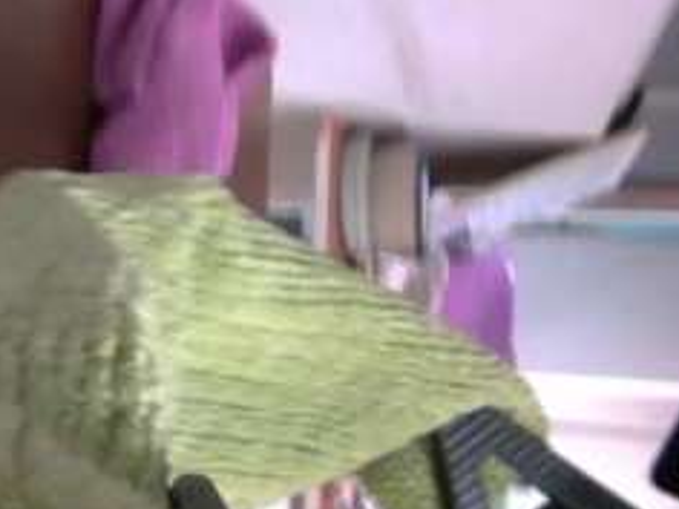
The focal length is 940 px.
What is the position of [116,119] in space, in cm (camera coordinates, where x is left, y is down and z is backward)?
(12.3, -7.5, -50.3)

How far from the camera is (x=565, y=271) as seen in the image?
2.942 meters

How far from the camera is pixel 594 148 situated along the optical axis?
1412mm

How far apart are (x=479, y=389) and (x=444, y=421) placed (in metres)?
0.013

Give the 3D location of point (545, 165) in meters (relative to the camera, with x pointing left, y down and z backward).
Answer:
(-0.282, -0.130, -1.423)

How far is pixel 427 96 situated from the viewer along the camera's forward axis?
3.820 ft

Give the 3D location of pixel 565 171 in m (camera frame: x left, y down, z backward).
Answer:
(-0.321, -0.126, -1.479)

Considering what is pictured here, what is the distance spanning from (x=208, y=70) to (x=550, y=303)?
2.513 meters

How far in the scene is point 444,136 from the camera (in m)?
1.377

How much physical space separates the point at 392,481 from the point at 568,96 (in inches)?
38.57

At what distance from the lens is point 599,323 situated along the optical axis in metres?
2.951

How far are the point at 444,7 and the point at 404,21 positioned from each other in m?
0.047

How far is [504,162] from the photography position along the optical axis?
1558 mm

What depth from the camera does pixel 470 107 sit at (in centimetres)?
121.3

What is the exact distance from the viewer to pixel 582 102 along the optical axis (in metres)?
1.189

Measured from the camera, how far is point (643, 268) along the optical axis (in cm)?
292.2
